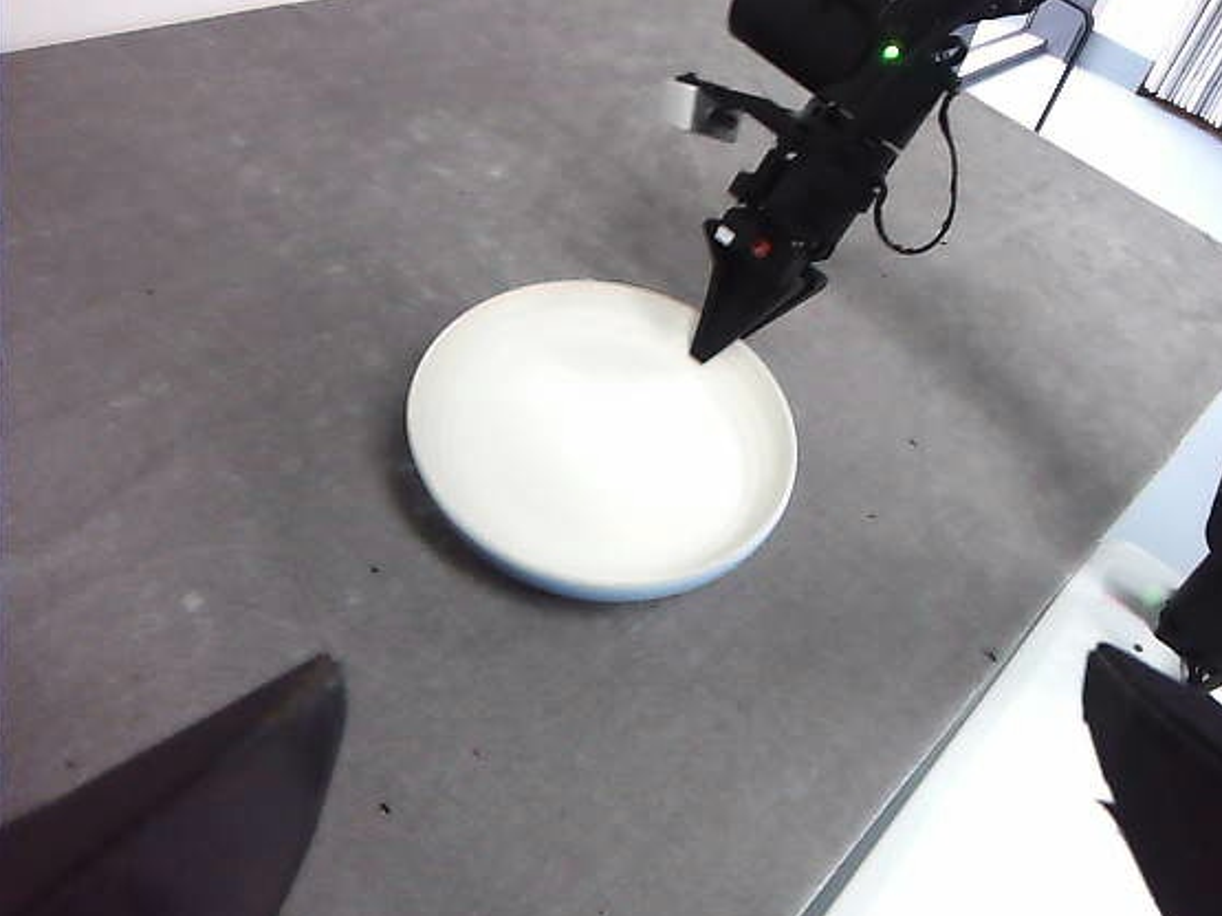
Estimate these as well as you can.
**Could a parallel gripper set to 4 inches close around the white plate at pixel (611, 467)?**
no

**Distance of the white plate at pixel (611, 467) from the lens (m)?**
0.562 meters

